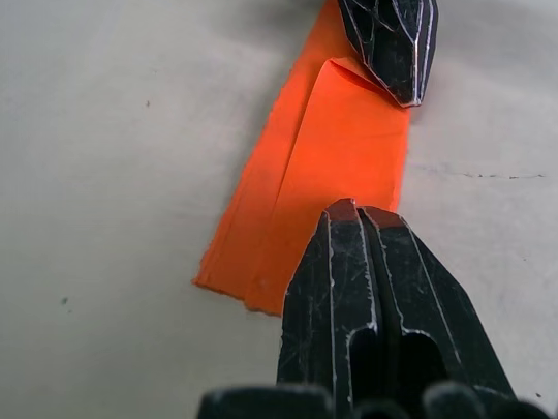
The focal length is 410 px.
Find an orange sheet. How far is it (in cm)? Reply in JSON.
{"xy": [332, 144], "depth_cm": 11.5}
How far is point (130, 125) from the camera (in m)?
0.109
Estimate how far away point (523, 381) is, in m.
0.091
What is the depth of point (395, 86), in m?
0.123
